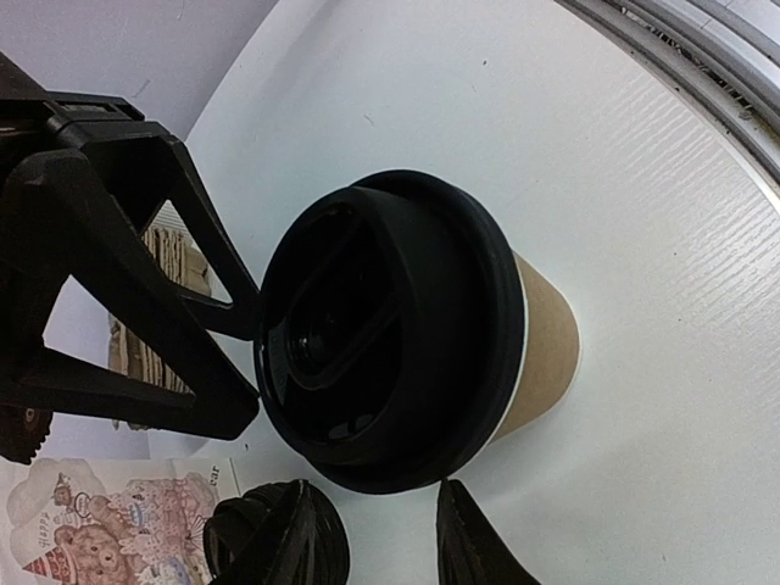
What's the planar correction from the current tool axis to the smooth black plastic lid at pixel (388,346)? Use centimeters. right: 0.2 and up: 3.6
What is the projected distance from the fingertips to the smooth black plastic lid at pixel (388,346) along the approach direction? Use centimeters. Number only. 1.5
